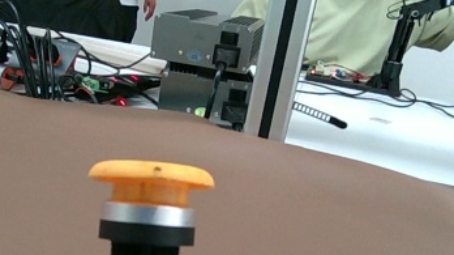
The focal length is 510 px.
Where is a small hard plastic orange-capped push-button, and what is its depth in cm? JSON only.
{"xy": [141, 181], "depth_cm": 13.6}
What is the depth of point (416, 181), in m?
0.473
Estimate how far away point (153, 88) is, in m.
0.762
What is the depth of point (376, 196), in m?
0.421
